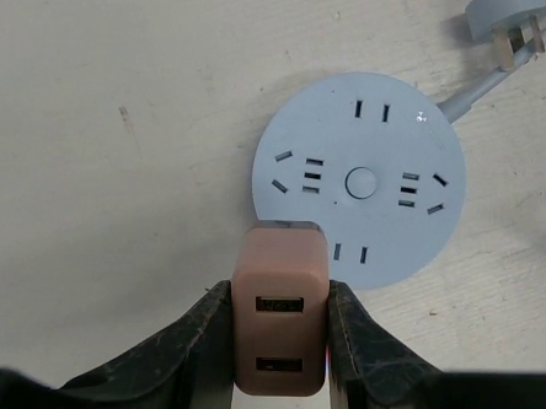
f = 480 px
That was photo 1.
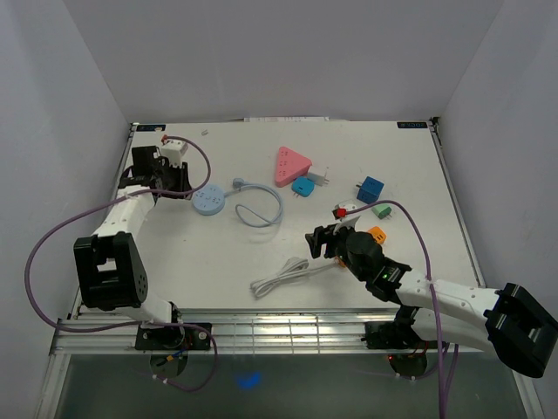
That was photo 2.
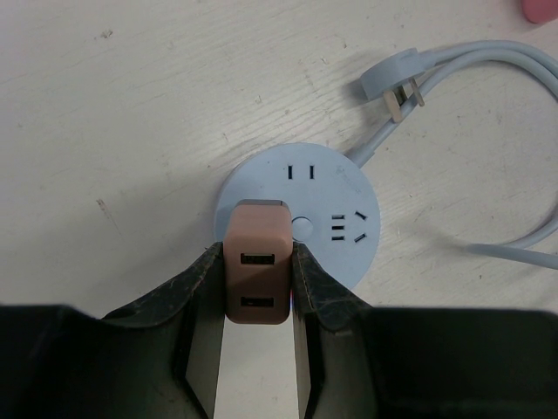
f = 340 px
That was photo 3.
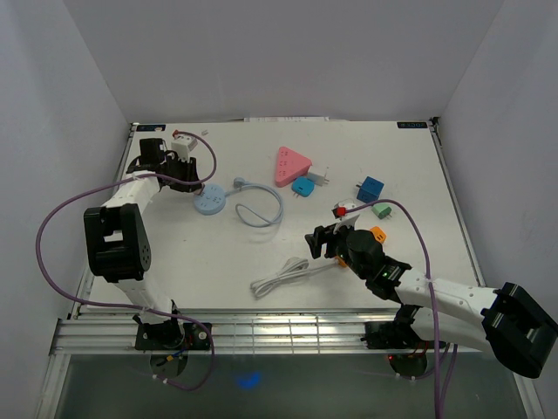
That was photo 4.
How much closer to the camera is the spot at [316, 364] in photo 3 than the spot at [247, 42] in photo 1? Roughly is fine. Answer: 22 centimetres
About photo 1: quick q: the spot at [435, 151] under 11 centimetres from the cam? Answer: No
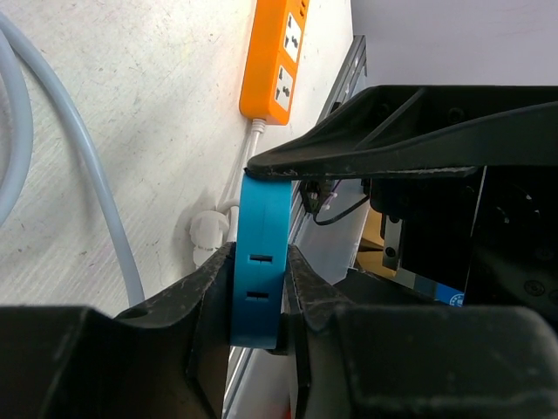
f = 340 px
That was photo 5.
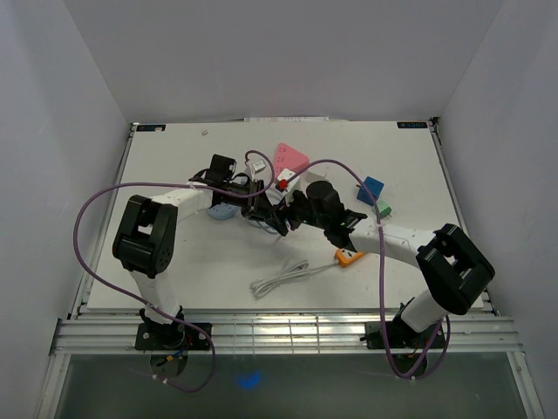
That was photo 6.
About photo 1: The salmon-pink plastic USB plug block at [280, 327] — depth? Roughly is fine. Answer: 13 centimetres
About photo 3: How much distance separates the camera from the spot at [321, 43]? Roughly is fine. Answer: 22 centimetres
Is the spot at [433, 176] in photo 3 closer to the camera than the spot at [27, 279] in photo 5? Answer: No
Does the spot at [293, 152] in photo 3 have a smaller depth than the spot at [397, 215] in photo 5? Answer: No
